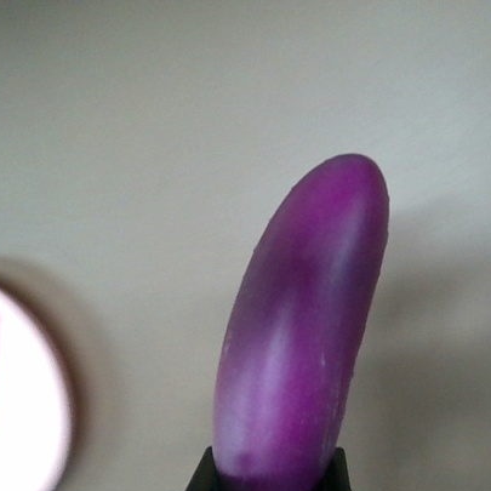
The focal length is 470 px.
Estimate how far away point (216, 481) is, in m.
0.139
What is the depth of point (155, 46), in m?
0.291
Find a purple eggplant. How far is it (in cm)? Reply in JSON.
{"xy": [295, 330], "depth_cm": 11.7}
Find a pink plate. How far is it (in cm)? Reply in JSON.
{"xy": [10, 472], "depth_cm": 36.2}
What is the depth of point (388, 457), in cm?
30.6
